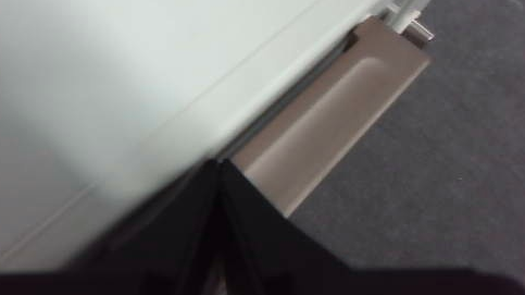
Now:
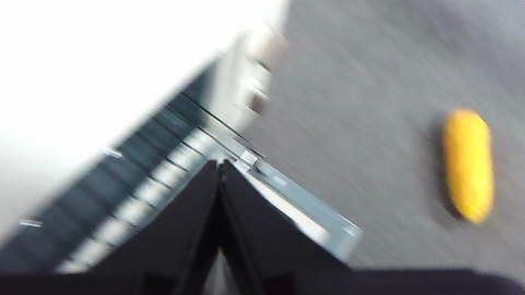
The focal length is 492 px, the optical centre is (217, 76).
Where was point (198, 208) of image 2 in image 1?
on the gripper
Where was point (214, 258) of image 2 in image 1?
on the gripper
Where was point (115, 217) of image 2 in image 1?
hidden
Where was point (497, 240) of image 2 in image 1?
out of view
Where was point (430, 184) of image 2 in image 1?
out of view
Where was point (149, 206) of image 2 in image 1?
hidden
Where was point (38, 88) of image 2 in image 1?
out of view
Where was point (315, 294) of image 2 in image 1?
on the gripper
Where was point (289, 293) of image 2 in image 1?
on the gripper
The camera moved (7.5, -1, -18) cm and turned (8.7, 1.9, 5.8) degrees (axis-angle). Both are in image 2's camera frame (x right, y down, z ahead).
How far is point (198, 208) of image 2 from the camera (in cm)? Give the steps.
Match in image 1: it moves with the camera, so can't triangulate
Depth ≈ 10.1 cm
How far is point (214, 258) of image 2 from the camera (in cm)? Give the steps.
Match in image 1: it moves with the camera, so can't triangulate
Depth ≈ 11.3 cm
